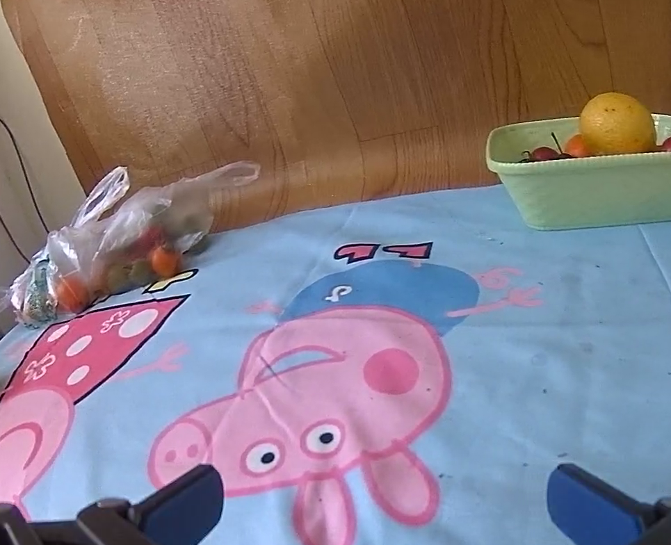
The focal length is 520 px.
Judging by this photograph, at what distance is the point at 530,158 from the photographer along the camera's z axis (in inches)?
16.44

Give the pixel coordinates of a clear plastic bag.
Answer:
(122, 239)

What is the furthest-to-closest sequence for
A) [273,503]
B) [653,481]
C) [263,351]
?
1. [263,351]
2. [273,503]
3. [653,481]

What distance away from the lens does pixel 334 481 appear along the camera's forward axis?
0.650 feet

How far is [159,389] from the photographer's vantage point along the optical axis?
0.306 meters

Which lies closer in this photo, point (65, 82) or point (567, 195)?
point (567, 195)

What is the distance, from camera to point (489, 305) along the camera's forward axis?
27.2 centimetres

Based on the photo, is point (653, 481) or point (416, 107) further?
point (416, 107)

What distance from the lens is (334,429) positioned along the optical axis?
0.743 ft

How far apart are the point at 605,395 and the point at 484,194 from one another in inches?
10.33

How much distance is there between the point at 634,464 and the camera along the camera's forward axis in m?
0.155

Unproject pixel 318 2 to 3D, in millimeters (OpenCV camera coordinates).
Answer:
(-23, -262, 454)

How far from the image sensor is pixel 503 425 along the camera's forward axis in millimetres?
196

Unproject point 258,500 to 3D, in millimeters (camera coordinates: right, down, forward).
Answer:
(-34, 94, 201)

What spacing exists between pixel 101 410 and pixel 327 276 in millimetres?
181

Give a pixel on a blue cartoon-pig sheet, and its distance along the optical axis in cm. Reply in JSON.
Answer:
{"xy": [553, 358], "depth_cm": 21.9}

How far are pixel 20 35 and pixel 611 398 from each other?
754 millimetres

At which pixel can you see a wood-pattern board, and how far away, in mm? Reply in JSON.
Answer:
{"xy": [324, 24], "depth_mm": 466}

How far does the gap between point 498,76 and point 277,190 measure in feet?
0.853

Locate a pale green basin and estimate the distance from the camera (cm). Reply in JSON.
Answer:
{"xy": [601, 188], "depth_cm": 29.8}

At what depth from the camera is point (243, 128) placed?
0.559m
